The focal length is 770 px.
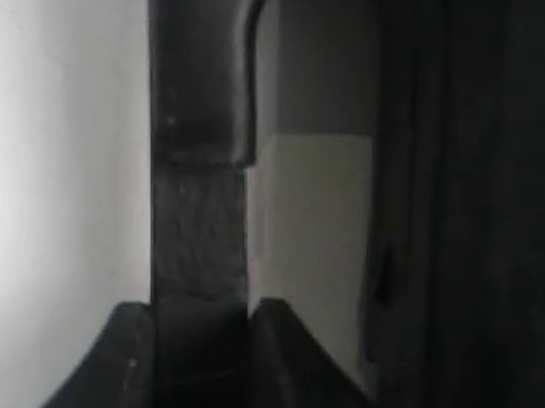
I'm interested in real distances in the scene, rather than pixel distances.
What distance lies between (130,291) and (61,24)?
0.156 ft

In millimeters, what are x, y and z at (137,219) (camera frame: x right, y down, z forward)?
(-23, 3, 132)

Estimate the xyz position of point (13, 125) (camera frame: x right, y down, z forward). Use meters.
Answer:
(-0.043, -0.013, 0.125)

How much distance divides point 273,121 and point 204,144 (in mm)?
34

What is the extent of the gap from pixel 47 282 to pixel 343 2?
6.9cm

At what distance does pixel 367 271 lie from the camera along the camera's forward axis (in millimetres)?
137

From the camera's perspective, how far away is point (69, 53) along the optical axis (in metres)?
0.124

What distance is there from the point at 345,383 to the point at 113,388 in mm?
27

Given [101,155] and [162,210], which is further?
[101,155]

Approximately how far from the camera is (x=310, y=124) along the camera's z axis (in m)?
0.132

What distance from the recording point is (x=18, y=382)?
0.135m

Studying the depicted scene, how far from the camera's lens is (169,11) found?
0.096 metres

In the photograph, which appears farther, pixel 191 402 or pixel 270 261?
pixel 270 261

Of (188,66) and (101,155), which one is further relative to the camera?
(101,155)

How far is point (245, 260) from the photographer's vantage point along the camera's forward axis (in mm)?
103

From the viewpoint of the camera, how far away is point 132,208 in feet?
0.431

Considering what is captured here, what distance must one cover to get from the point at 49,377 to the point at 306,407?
0.066 m

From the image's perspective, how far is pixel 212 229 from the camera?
10.2cm

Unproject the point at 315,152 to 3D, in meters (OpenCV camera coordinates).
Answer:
(0.007, -0.009, 0.133)

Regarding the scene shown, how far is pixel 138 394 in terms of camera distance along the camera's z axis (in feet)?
0.288

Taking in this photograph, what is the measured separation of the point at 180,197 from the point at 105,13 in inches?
1.63
